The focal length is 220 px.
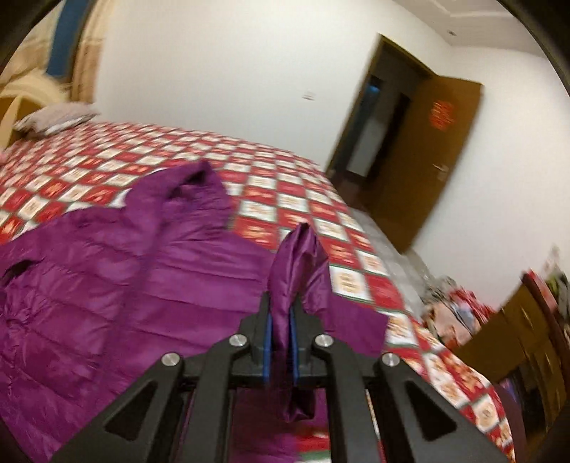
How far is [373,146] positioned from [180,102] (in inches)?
135.16

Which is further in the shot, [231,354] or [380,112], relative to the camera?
[380,112]

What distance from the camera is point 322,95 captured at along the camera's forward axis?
171.3cm

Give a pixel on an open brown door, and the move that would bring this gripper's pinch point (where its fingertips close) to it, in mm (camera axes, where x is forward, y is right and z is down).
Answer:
[438,160], offset (1432, 1526, -823)

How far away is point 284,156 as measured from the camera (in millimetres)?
1045

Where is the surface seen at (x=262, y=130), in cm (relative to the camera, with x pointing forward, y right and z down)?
(187.5, -15.1, -107.2)

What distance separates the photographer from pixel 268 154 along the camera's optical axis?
39.46 inches

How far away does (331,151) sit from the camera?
2087 millimetres

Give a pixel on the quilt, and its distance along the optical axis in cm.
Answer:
(292, 199), 63.0 cm

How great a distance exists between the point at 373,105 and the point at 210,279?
4159 millimetres

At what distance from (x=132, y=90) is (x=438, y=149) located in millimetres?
3006

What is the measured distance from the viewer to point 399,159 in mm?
2136

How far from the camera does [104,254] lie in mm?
247

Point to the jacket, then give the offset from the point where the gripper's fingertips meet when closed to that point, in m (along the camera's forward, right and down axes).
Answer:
(107, 285), offset (0.087, -0.224, 0.019)

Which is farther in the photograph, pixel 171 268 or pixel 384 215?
pixel 384 215

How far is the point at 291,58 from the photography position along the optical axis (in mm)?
1458

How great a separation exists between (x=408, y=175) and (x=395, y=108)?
2231mm

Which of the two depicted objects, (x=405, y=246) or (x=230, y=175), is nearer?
(x=230, y=175)

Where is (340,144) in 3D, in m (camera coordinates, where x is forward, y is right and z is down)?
(2.052, 0.640, -1.030)

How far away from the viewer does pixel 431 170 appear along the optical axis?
1656mm

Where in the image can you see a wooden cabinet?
(517, 338)
